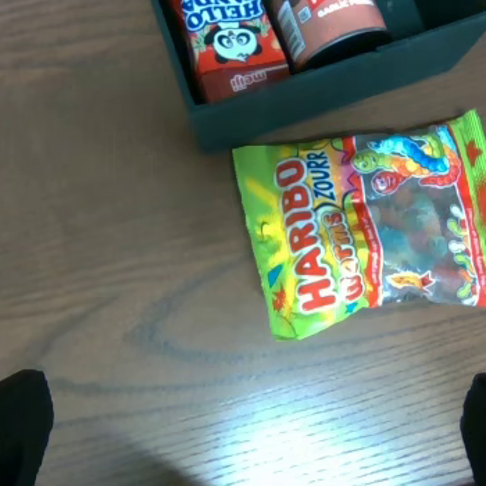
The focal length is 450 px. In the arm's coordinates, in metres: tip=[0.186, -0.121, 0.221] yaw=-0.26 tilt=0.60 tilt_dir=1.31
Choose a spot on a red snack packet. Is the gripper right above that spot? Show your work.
Red snack packet: pixel (239, 57)
Spot straight below the gripper: (250, 329)
Gap right in the image ~ -0.009 m
Gap up in the image ~ 0.178 m
Image right, in the arm's axes = (cos(yaw), sin(yaw)) = (cos(-0.26), sin(-0.26)) = (0.966, -0.257)
Image up, in the arm's axes = (-sin(yaw), cos(yaw)) = (0.257, 0.966)
Move = gap right * image right + gap up * image up = -0.009 * (0.966, -0.257) + 0.178 * (0.257, 0.966) = (0.037, 0.174) m
New position = tip + move = (0.186, -0.121) + (0.037, 0.174) = (0.223, 0.053) m
Distance to move = sqrt(0.037**2 + 0.174**2) = 0.178 m
Lined up (within 0.02 m)? 0.178 >= 0.02, so no
